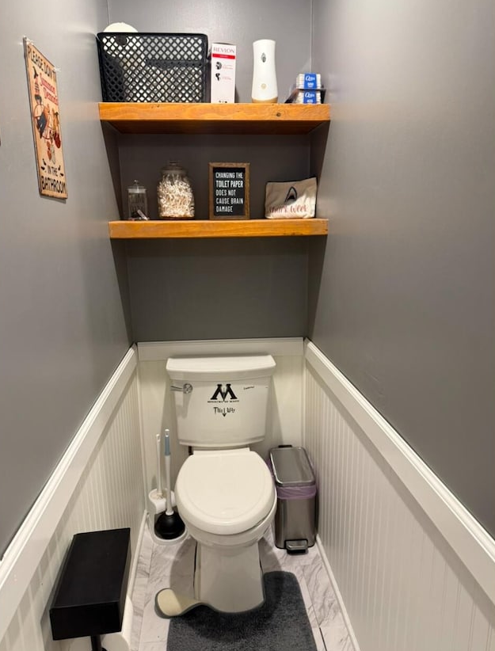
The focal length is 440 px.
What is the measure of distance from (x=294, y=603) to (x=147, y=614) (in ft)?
1.77

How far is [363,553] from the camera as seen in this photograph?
4.50 feet

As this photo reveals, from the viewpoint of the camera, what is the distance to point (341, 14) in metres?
1.42

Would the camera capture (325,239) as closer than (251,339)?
Yes

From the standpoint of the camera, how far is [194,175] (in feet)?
6.19

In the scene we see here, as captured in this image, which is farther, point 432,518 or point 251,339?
point 251,339

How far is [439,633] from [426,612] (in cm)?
5

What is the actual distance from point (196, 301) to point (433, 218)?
1270 millimetres

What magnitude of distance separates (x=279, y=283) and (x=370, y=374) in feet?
2.81

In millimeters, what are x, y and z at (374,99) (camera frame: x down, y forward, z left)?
(-604, 1190, -339)

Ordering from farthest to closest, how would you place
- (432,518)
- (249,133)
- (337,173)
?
(249,133)
(337,173)
(432,518)

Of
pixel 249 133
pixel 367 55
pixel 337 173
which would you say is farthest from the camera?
pixel 249 133

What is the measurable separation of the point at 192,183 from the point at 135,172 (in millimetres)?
242

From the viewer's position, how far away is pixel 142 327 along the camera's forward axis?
6.60ft

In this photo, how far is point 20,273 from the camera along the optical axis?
83cm

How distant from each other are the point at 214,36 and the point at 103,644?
2.02m

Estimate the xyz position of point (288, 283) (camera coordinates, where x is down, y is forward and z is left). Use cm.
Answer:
(-19, 204, -19)

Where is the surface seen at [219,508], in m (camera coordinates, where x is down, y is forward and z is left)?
(0.63, 1.51, 0.09)

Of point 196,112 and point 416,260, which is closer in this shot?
point 416,260

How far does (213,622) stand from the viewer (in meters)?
1.59

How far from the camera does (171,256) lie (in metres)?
1.95

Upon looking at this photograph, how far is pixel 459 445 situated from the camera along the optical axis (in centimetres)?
83

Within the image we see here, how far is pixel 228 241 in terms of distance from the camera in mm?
1961
